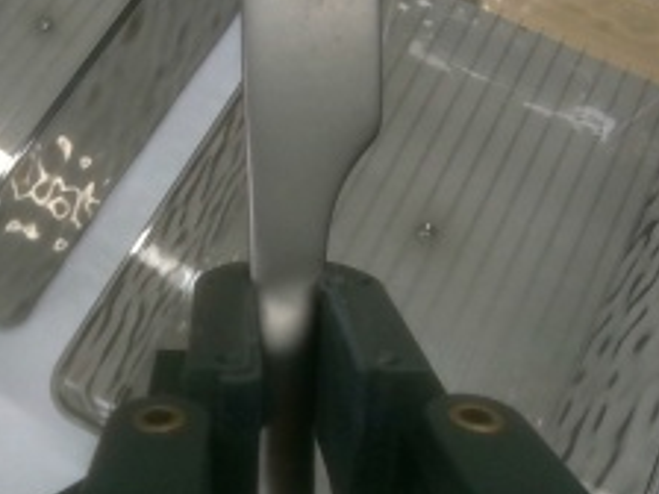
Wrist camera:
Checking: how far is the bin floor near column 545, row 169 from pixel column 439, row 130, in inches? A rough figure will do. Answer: 2 in.
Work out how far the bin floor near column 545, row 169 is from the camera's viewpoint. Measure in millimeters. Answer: 292 mm.
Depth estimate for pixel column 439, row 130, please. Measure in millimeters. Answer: 292 mm.
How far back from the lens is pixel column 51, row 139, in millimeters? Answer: 198 mm.
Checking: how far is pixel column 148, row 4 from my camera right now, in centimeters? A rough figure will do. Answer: 22 cm.
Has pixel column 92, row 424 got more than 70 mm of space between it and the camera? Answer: Yes.
